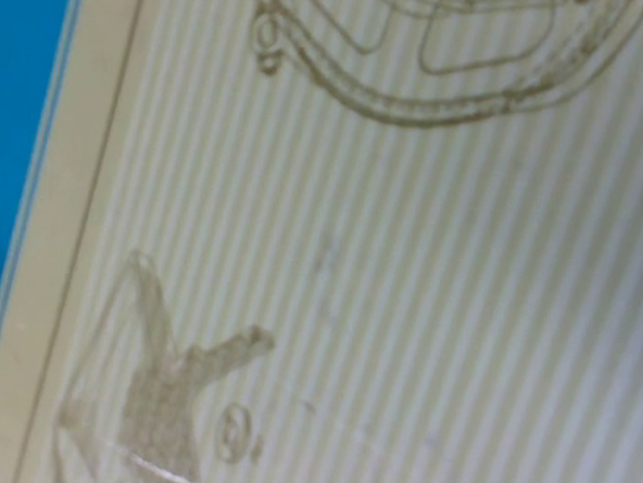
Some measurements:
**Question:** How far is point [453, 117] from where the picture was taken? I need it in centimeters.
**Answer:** ~11.3 cm

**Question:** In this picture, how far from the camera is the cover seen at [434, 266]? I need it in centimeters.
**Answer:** ~11.4 cm

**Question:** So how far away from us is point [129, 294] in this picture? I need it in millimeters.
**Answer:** ~138 mm

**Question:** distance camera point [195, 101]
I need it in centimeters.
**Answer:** ~13.1 cm

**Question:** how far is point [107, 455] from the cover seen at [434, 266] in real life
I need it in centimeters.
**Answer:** ~6.0 cm

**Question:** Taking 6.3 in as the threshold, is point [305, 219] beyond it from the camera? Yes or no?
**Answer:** no

